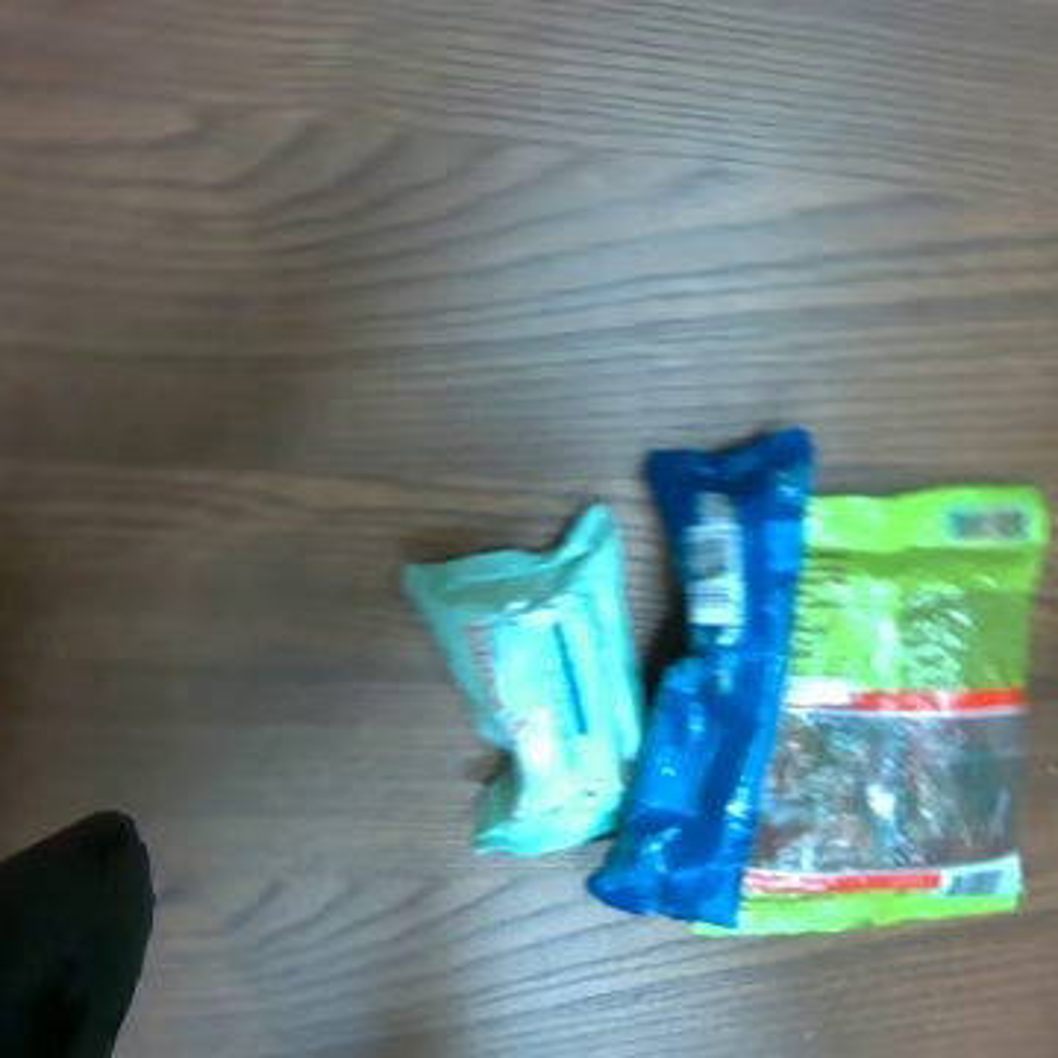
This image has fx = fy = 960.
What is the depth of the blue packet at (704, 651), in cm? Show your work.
Real span ≈ 17.6 cm
Edge pixels: (668, 914), (732, 452)
Apparent span = √((732 − 668)² + (914 − 452)²) = 466 px
Depth = focal length × real span / apparent span = 960 × 17.6 / 466 = 36.3 cm
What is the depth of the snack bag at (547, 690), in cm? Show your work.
Real span ≈ 11.4 cm
Edge pixels: (508, 551), (589, 840)
Apparent span = √((589 − 508)² + (840 − 551)²) = 300 px
Depth = focal length × real span / apparent span = 960 × 11.4 / 300 = 36.5 cm
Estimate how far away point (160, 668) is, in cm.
35.1
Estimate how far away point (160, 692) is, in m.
0.352
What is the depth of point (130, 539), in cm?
34.0
